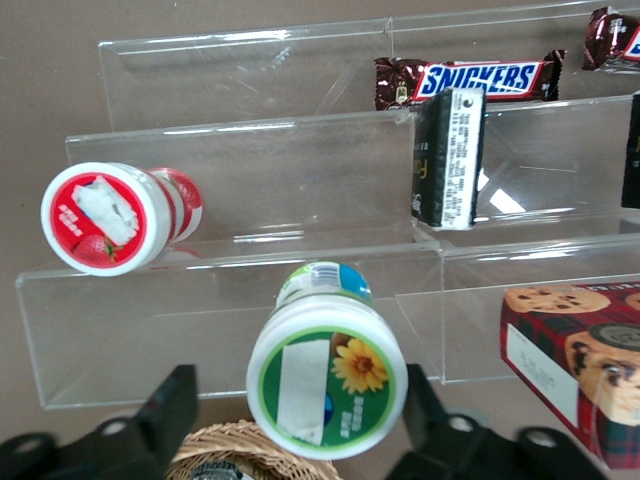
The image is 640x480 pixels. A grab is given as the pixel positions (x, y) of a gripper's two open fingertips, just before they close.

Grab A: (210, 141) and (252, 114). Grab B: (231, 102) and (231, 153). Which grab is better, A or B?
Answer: B

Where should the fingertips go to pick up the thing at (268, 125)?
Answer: [[183, 114], [187, 148]]

